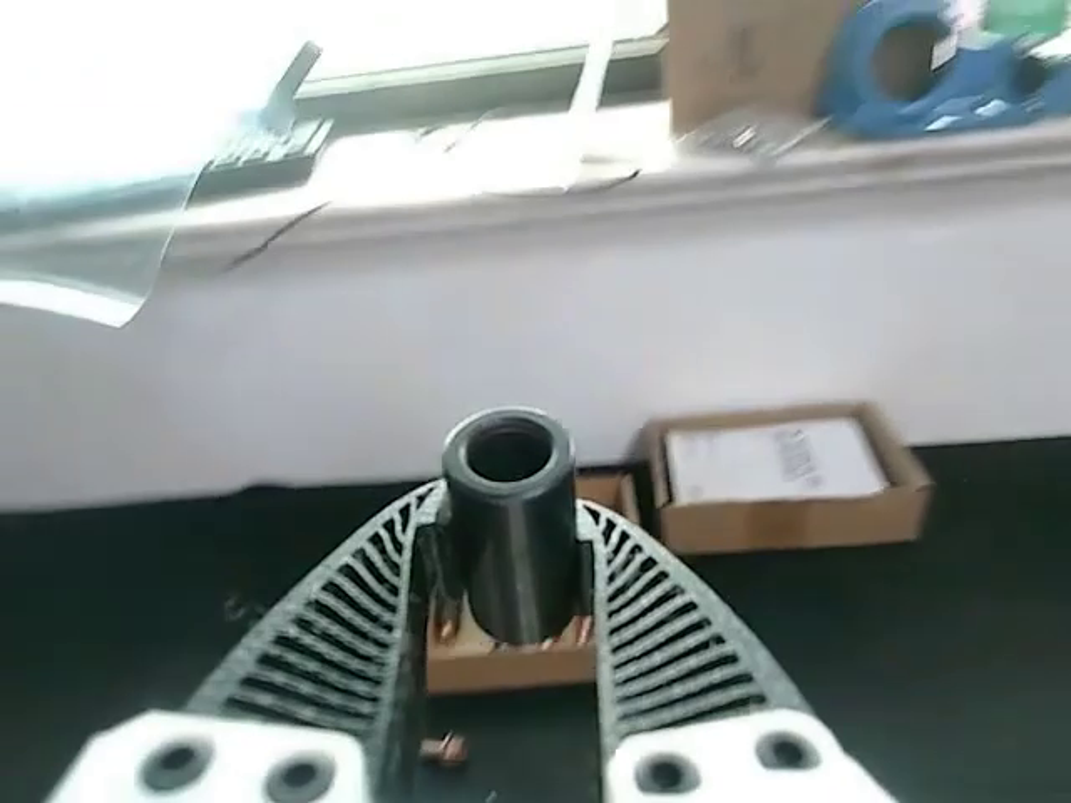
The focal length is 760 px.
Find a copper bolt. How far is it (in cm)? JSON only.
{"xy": [447, 751], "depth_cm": 45.2}
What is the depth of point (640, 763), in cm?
7.6
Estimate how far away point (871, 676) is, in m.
0.462
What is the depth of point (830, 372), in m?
0.607
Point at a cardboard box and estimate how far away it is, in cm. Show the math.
Pixel: (700, 527)
Edge pixels: (653, 488), (922, 468)
Size in the image = sqrt((922 - 653)^2 + (488 - 468)^2) = 270 px
Actual size ≈ 18.4 cm
Depth = focal length * actual size / size in the image = 760 * 18.4 / 270 = 51.8 cm
